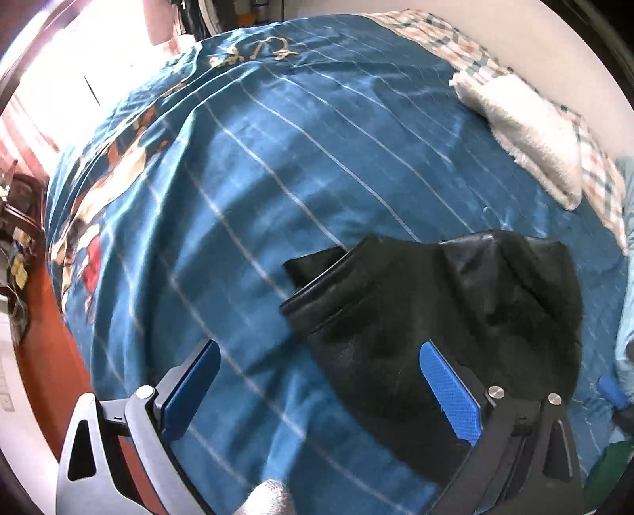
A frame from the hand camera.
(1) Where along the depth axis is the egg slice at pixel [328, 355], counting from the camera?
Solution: Not visible
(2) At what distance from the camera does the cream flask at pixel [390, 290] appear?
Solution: No cream flask in this image
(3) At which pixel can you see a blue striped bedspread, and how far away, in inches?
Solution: [277, 177], 9.1 inches
